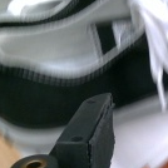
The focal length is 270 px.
I want to know how far point (x=132, y=123) is from the camera. (Unit: millimeters)
215 mm
Length of the straight line joining point (x=132, y=59) and point (x=55, y=77) (millimeters)?
53 mm
How far away from the viewer does point (x=132, y=59) sit (millimeters)?
192 mm
Estimate the distance from the camera to point (x=112, y=78). (Unit: millimeters)
194 mm
